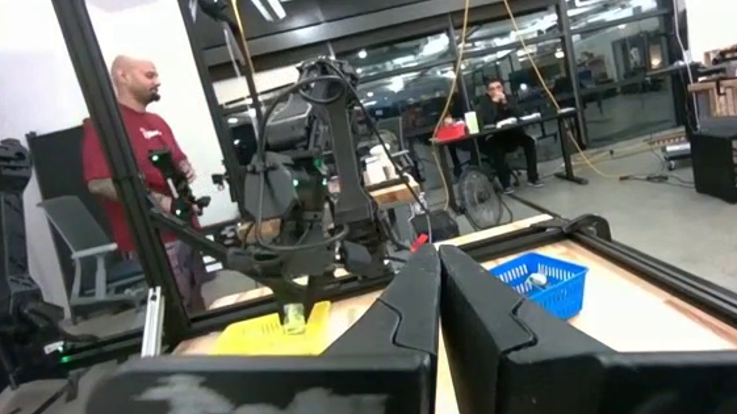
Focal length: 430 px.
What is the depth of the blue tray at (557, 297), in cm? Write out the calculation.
Physical size: about 12.4 cm
Edge pixels: (492, 269), (583, 295)
Size in pixels = sqrt((583 - 492)^2 + (295 - 269)^2) = 95 px
Depth = focal length * physical size / size in pixels = 430 * 12.4 / 95 = 56.1 cm
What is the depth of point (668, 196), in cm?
351.3
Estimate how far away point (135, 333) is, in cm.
79.7
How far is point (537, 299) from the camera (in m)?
0.506
